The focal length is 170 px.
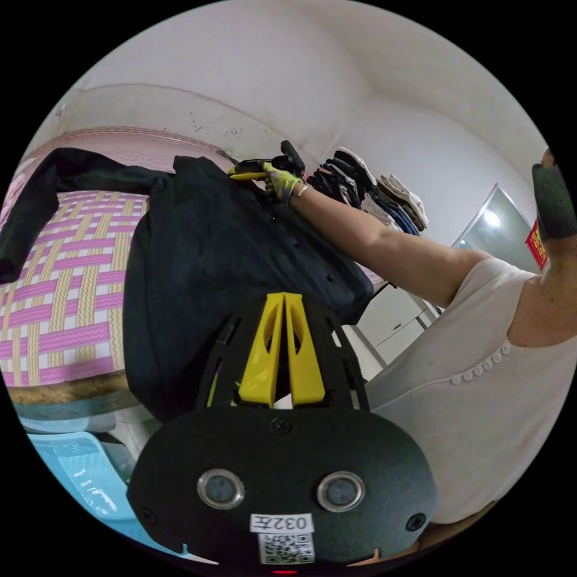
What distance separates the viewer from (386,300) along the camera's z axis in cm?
141.3

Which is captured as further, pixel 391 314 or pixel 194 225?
pixel 391 314

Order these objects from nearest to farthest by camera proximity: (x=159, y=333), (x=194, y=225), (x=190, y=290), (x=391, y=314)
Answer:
(x=159, y=333), (x=190, y=290), (x=194, y=225), (x=391, y=314)

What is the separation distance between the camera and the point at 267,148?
1.35m

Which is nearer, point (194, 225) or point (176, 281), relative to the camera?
point (176, 281)

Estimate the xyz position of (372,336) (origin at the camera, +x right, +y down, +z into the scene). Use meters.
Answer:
(0.831, 0.421, 1.564)

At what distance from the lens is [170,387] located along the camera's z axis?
3.08 inches

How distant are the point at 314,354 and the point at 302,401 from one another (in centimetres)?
2.4

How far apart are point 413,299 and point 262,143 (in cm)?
203.6

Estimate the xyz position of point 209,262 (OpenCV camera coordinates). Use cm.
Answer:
(-7.8, -3.1, 15.1)

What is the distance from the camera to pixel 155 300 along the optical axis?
0.311 ft

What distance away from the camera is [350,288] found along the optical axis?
1.036ft

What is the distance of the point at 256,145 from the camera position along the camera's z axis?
1262 millimetres

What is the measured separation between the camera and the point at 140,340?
75 mm

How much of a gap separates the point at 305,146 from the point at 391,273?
212.6 cm

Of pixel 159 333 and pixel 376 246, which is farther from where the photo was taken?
pixel 376 246

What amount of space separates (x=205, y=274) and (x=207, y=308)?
36 mm

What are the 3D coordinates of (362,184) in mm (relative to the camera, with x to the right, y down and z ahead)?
(421, -643, 812)

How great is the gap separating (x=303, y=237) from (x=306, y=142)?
2017 millimetres

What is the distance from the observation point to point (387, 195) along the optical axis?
1.941 ft

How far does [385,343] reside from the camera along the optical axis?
1.48 metres

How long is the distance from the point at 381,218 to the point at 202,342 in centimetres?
76.6

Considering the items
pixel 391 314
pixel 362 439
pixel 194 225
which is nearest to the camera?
pixel 362 439
